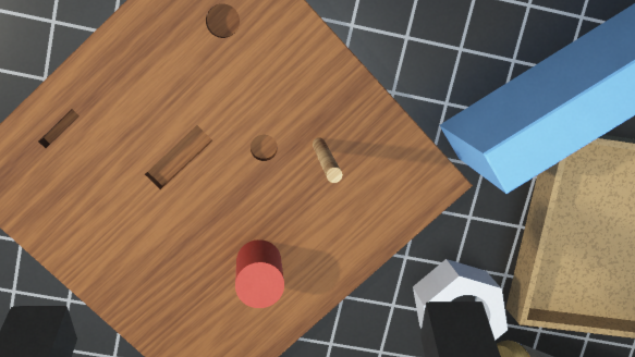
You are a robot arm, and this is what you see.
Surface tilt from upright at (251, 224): 90 deg
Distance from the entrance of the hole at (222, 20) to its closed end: 0.9 centimetres
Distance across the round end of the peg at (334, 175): 0.6 centimetres
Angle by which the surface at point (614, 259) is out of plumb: 90 deg
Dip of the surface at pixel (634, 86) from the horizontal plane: 0 deg
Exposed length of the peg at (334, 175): 5.3 centimetres
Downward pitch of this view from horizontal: 73 deg
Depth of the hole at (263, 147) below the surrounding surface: 0.5 centimetres
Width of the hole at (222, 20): 1.5 centimetres
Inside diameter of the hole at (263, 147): 1.3 centimetres
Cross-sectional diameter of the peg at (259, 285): 2.2 centimetres
